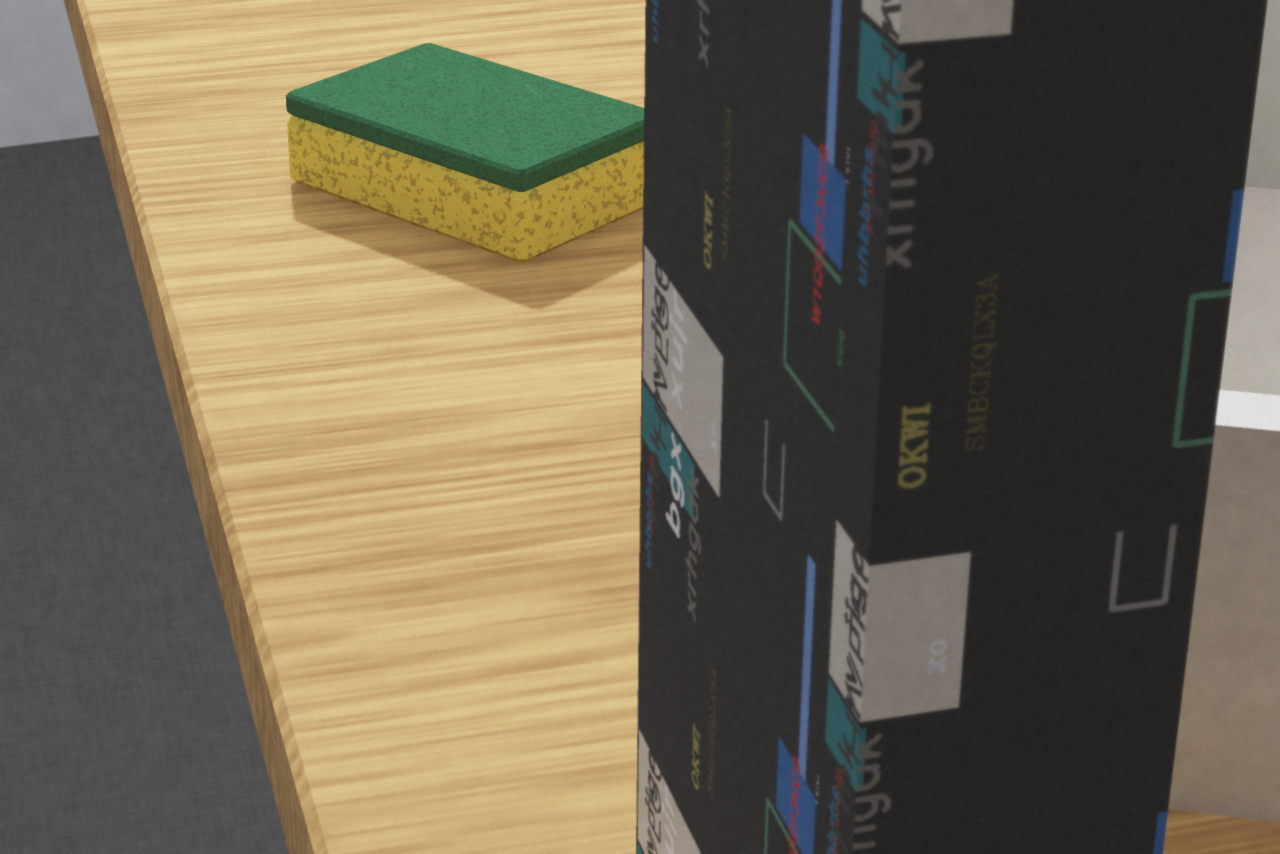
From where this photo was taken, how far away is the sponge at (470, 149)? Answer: Depth: 66.4 cm.
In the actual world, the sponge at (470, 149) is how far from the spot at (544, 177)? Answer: They're about 2.1 cm apart.
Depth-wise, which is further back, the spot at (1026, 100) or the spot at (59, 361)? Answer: I think the spot at (59, 361).
